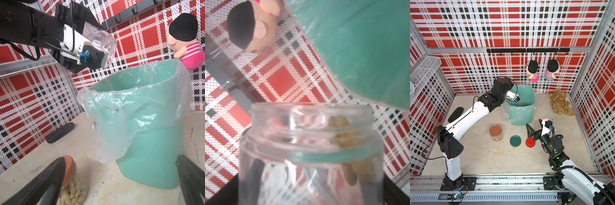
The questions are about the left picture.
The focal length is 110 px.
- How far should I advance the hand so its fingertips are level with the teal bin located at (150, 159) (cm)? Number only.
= 10.5
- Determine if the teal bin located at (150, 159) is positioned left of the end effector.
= no
